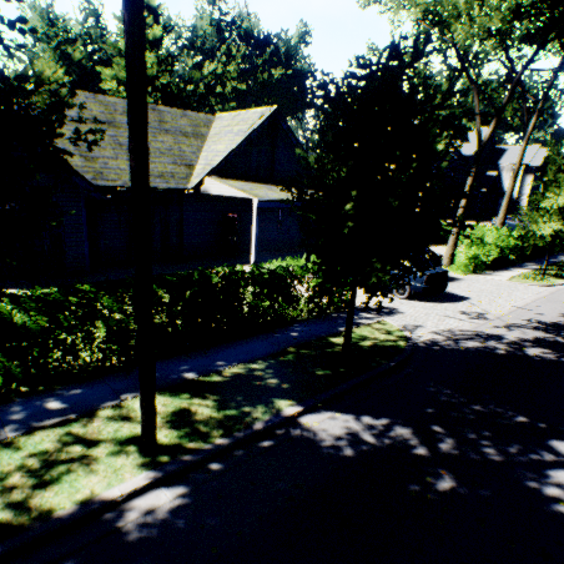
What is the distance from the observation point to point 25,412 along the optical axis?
20.9ft

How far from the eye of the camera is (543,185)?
20.3m

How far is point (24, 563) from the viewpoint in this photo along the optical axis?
394cm

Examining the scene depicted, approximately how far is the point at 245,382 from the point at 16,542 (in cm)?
445

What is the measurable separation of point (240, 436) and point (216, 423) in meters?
0.51

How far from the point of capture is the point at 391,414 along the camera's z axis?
7317 millimetres

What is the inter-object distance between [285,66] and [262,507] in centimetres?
8123

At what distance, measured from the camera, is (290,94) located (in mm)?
75596

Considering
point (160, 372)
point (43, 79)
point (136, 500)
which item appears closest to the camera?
point (43, 79)

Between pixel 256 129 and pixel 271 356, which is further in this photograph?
pixel 256 129

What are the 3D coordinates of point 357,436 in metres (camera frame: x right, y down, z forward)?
(1.25, 2.59, 6.59)

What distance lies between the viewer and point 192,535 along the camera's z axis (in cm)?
444

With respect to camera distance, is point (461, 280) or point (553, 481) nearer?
point (553, 481)

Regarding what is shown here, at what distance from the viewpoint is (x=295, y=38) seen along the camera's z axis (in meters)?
74.0

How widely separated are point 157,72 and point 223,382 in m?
51.5

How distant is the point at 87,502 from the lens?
4.65 m

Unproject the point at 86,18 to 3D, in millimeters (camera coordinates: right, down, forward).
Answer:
(-28549, -38240, 59424)

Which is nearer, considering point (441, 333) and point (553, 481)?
point (553, 481)

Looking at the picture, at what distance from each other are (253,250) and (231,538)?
14.1 meters

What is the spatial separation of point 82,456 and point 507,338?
11298 mm

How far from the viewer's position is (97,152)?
17716mm

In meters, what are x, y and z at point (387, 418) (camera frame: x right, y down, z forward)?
(1.90, 2.49, 7.18)

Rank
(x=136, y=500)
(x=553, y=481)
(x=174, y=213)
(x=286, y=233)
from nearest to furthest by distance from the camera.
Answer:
1. (x=136, y=500)
2. (x=553, y=481)
3. (x=174, y=213)
4. (x=286, y=233)
